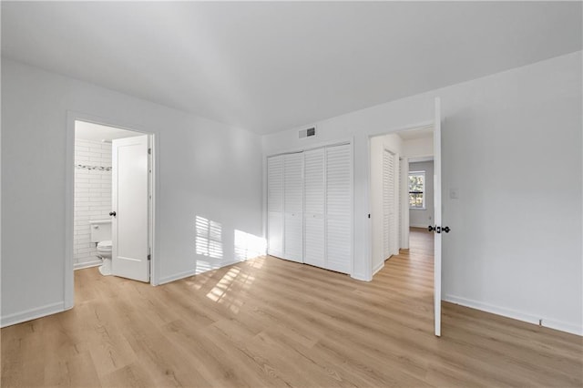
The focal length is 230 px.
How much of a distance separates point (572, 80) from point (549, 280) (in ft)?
5.97

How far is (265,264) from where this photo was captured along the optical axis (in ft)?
13.3

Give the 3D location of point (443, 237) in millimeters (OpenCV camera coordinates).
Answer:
(1811, 517, 2748)

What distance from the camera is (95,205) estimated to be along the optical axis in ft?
14.0

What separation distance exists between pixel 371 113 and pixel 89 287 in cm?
446

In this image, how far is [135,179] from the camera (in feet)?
10.7

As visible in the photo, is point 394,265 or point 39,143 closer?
point 39,143

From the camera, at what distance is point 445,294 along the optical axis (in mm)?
2666

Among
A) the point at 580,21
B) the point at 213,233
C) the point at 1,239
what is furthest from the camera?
the point at 213,233

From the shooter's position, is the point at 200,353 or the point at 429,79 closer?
the point at 200,353

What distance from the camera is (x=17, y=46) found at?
6.41ft

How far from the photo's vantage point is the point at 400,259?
444 centimetres

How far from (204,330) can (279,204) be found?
8.67ft

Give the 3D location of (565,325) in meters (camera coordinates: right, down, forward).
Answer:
(2.43, 1.17, 2.04)

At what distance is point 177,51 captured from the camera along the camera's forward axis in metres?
1.99

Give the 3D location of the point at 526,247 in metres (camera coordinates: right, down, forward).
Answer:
(2.28, 0.52, 2.24)

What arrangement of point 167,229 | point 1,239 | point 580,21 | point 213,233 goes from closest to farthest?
point 580,21
point 1,239
point 167,229
point 213,233

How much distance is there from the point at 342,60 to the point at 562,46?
185 cm

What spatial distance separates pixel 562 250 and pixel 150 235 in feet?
14.7

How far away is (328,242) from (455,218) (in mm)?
1771

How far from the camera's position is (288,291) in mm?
2930

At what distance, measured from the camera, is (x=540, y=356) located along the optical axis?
172 centimetres

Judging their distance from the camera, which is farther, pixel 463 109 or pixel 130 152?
pixel 130 152
